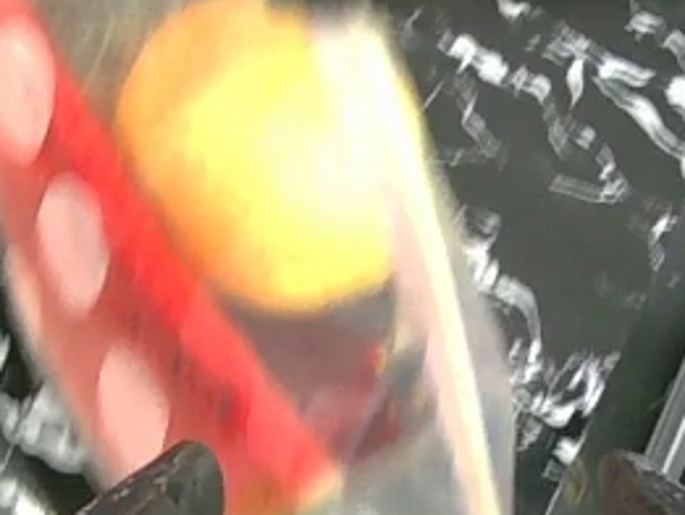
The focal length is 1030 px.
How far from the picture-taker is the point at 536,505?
0.434 metres

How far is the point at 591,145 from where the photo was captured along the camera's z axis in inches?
19.43

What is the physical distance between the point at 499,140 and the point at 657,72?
0.106m

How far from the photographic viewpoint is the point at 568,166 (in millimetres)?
485

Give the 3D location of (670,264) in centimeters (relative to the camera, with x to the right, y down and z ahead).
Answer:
(16.1, 0.3, 49.2)

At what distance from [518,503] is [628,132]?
194mm

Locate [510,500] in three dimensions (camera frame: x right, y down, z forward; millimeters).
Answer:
(72, 104, 429)

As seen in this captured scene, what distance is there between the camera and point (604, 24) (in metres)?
0.515

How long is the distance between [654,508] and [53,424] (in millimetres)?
302

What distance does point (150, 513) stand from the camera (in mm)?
112

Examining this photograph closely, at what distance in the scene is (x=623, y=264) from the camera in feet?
1.581

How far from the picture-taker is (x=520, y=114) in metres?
0.484

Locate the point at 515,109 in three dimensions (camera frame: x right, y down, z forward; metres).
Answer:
(0.082, -0.069, 0.484)

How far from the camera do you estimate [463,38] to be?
48.5 cm

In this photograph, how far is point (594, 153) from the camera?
0.493 m
